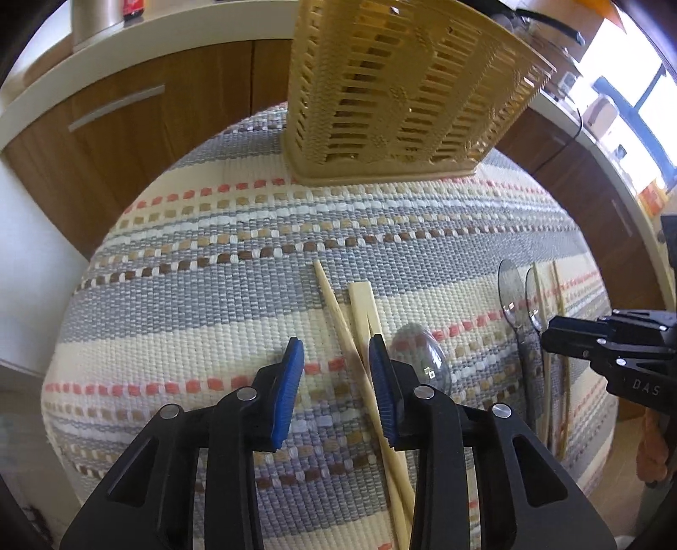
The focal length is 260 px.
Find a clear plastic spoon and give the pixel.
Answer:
(418, 355)

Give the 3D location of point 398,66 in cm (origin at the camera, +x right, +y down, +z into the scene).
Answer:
(3.0, -10.9, 9.5)

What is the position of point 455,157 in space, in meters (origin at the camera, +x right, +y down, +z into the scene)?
(0.098, -0.104, 0.186)

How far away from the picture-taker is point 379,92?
11.2 centimetres

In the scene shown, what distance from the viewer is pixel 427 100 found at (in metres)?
0.121

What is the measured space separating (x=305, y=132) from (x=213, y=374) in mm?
144

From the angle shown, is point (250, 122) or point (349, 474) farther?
point (250, 122)

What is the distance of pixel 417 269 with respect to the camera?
0.534 ft

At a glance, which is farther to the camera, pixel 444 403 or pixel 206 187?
pixel 206 187

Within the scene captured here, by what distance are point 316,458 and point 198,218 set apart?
15.6 centimetres

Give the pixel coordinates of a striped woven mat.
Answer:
(211, 270)

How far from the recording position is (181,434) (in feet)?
0.171

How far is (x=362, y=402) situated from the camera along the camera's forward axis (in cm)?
12.5

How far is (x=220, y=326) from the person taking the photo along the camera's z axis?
0.126 meters

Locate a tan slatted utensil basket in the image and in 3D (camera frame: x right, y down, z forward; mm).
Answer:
(405, 88), at (37, -106, 111)

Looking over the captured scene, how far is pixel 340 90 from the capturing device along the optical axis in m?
0.108

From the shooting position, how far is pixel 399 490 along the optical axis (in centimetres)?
10.6

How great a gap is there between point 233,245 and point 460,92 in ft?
0.554

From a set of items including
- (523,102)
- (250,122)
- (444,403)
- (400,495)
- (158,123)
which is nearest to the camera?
(444,403)

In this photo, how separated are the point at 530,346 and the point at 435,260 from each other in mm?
108
